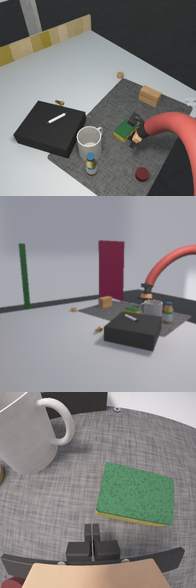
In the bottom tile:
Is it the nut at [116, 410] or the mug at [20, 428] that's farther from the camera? the nut
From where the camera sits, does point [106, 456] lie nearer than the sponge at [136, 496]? no
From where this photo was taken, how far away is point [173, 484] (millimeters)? 144 mm
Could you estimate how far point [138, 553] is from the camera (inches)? 5.8 in
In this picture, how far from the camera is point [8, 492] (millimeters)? 167 mm
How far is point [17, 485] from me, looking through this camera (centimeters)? 17.2 cm
